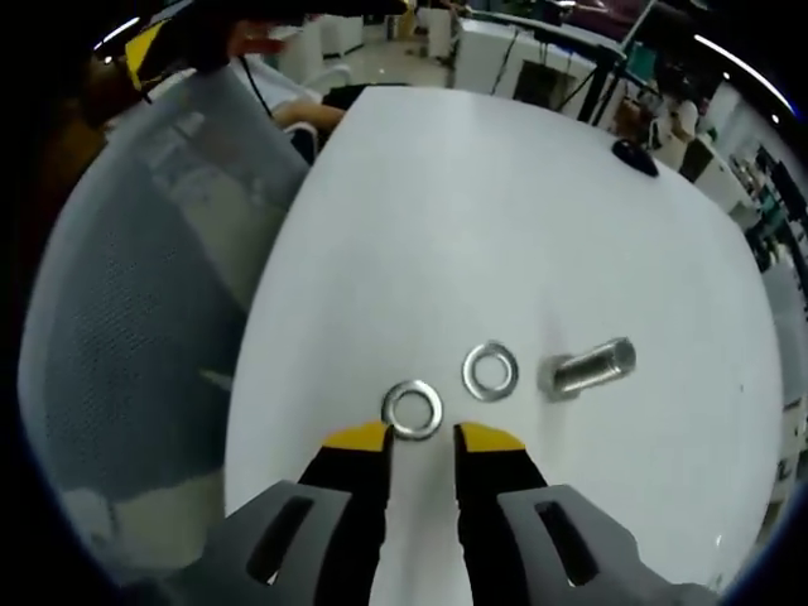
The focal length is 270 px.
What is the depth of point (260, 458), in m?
0.126
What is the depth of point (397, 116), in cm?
28.0
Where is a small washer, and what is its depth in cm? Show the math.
Position in the image: (419, 388)
Edges: (381, 410), (442, 410)
Size in the image = 442 − 381 = 61 px
Real size ≈ 3.4 cm
Depth = focal length × real size ÷ size in the image = 270 × 3.4 ÷ 61 = 15.0 cm
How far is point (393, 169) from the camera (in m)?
0.229
